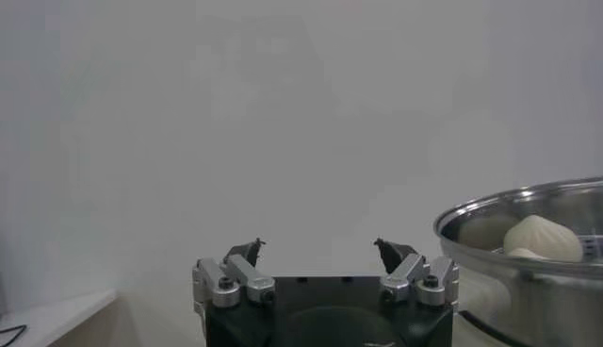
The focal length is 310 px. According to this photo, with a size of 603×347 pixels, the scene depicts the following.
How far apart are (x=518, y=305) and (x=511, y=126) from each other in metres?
0.470

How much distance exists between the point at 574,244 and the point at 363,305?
13.05 inches

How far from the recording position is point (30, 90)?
0.615 metres

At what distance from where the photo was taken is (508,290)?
233 mm

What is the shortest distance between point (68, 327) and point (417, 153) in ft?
2.375

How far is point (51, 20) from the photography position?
23.54 inches

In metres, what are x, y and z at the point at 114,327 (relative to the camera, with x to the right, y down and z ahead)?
(-0.411, 0.333, 0.669)

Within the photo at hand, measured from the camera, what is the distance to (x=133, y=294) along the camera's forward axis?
65.8 centimetres

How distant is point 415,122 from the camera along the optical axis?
59.4 centimetres

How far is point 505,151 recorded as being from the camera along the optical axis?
59.5 cm

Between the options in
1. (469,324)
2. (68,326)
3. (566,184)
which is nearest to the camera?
(469,324)

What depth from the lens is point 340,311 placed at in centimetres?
14.2

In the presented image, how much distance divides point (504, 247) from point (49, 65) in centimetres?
84.3

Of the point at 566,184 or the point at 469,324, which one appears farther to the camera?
the point at 566,184

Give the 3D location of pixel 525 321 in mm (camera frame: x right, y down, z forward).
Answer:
(167, 110, 231)

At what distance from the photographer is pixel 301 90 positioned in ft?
1.952

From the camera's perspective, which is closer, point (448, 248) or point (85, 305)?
point (448, 248)

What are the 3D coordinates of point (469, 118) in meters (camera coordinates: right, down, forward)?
(0.319, -0.108, 0.590)

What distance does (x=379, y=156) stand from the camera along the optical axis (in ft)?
1.982

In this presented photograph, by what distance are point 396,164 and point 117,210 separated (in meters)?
0.575

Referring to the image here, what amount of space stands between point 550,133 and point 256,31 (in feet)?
1.953

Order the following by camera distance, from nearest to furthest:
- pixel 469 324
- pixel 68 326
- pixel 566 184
1. pixel 469 324
2. pixel 566 184
3. pixel 68 326

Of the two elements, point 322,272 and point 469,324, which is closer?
point 469,324
